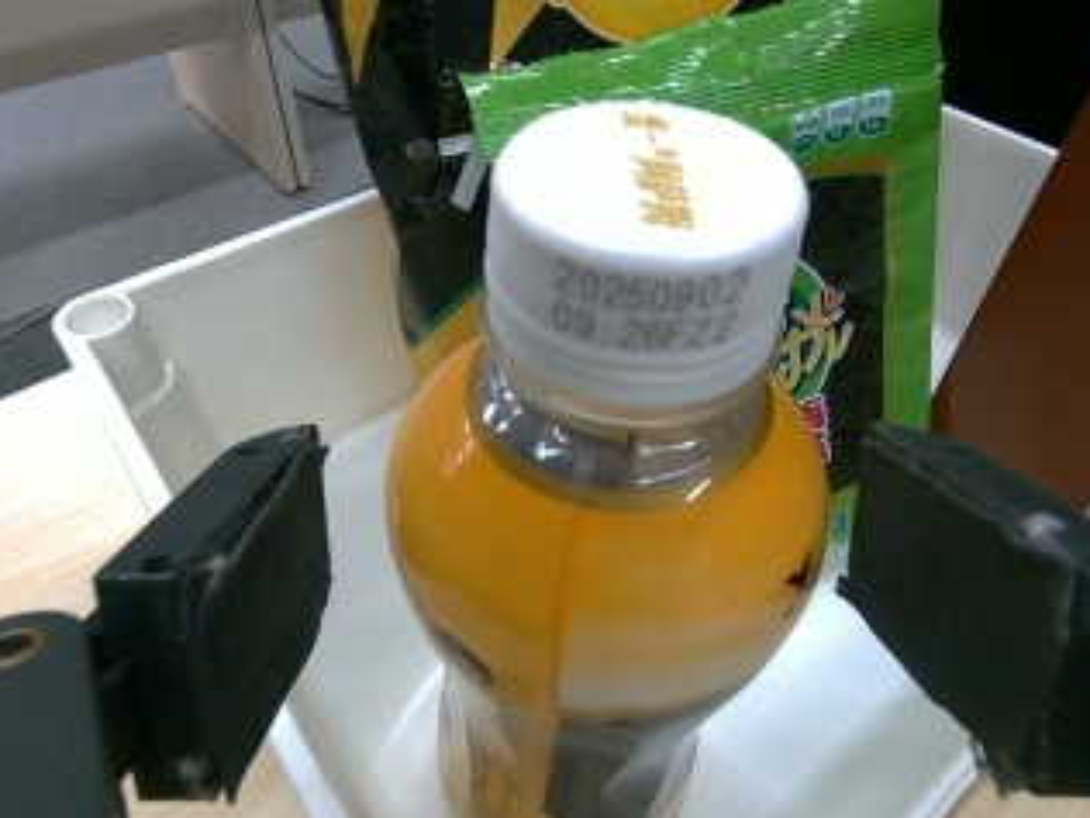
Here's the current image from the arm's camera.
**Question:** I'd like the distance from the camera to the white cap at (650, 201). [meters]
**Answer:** That's 0.067 m.

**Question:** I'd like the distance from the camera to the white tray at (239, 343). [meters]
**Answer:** That's 0.219 m.

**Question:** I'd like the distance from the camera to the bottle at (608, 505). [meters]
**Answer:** That's 0.082 m.

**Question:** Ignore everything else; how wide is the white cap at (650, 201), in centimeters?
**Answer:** 2.8 cm, roughly.

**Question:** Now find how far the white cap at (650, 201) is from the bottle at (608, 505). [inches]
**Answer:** 1.3 in

